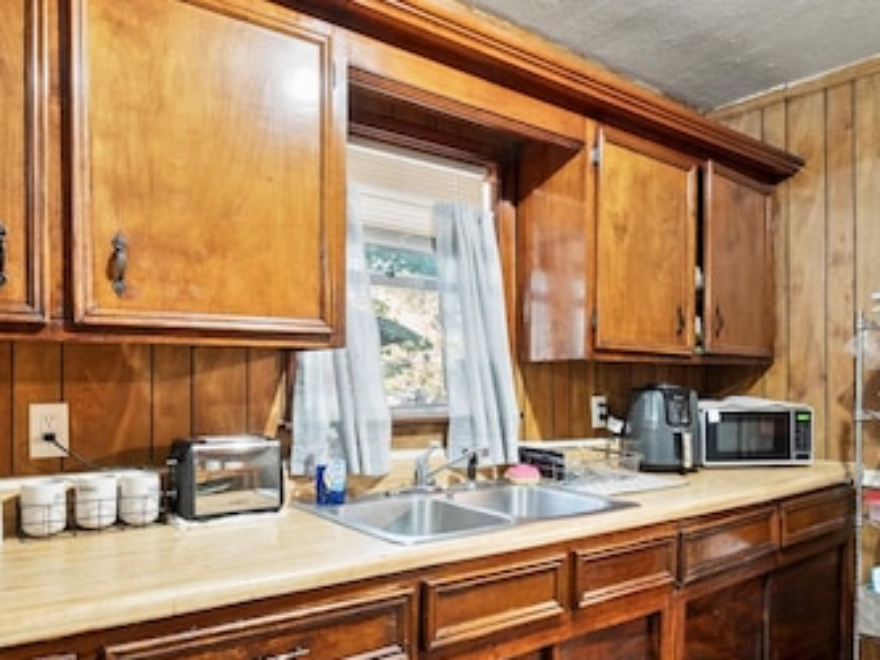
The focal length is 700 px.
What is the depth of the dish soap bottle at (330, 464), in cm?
190.1
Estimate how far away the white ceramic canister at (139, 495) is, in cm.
156.5
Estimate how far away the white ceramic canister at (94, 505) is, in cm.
151.7
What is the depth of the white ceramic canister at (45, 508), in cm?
144.7
